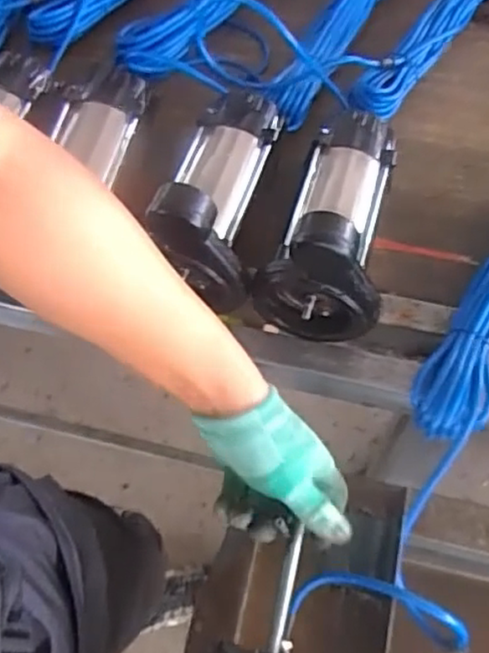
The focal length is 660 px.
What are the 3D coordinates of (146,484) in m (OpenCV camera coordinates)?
(-0.201, 0.324, 1.387)

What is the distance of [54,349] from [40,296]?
3.745 feet

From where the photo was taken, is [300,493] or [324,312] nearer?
[300,493]

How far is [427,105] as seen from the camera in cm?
78.8

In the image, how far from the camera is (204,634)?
54.9 cm

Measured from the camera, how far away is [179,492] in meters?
1.376

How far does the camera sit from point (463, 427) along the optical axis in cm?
57.7

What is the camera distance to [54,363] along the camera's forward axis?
1.522 meters

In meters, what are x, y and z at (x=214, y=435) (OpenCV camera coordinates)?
(-0.022, 0.080, 0.493)

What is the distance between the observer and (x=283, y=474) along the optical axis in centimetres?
48.1

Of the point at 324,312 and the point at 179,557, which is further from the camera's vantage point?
the point at 179,557

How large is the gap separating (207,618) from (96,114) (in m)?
0.509

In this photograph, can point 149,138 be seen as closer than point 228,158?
No

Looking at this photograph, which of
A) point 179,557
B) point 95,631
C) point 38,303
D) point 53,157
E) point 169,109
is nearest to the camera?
point 53,157

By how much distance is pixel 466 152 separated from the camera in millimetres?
762

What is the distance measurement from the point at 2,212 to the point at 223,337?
6.48 inches

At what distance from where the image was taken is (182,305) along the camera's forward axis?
451mm

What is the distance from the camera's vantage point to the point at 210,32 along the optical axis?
0.854m

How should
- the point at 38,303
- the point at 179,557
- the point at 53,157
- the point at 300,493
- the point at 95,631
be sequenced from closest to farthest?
the point at 53,157, the point at 38,303, the point at 300,493, the point at 95,631, the point at 179,557

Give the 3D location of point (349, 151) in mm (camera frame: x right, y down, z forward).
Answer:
(106, -177, 659)

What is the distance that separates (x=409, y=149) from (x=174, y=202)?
1.137ft

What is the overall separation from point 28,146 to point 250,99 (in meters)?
0.380
